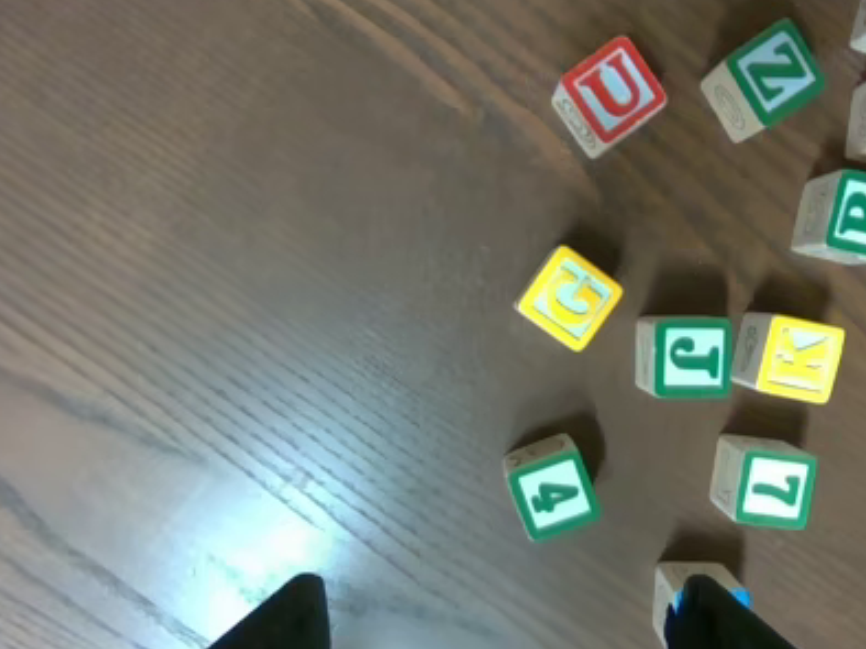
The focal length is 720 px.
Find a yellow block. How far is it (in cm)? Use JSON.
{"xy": [570, 298], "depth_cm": 26.8}
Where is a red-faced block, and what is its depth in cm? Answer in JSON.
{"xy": [609, 95], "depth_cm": 26.1}
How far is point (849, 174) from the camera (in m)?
0.267
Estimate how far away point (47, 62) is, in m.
0.281
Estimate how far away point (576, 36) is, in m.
0.287
